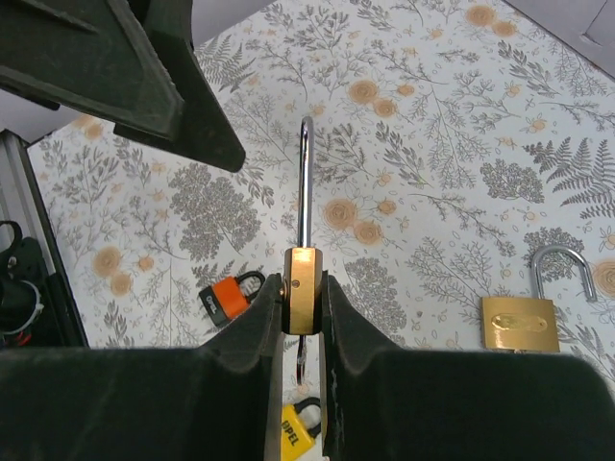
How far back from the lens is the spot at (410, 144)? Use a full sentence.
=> In camera coordinates, the spot at (410, 144) has a depth of 47 centimeters.
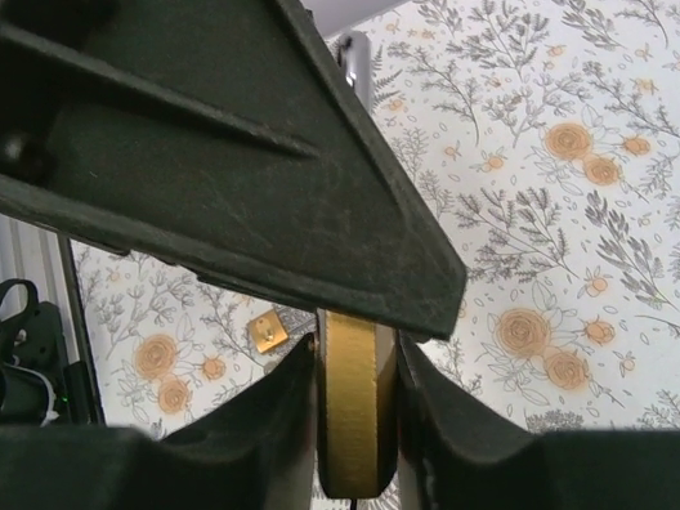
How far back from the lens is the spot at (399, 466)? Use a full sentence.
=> In camera coordinates, the spot at (399, 466) has a depth of 11 centimeters.
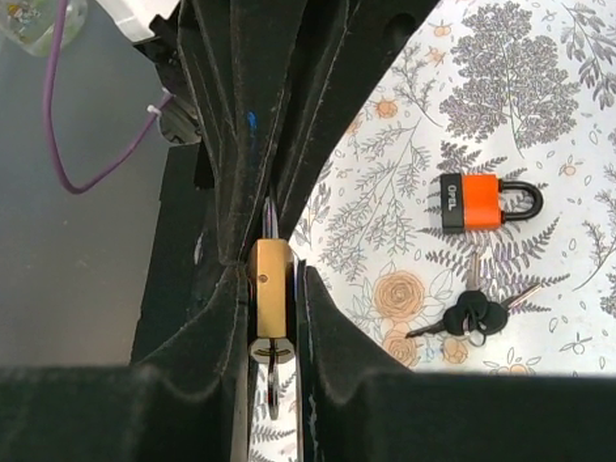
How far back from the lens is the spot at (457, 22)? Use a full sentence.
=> In camera coordinates, the spot at (457, 22) has a depth of 48 centimeters.
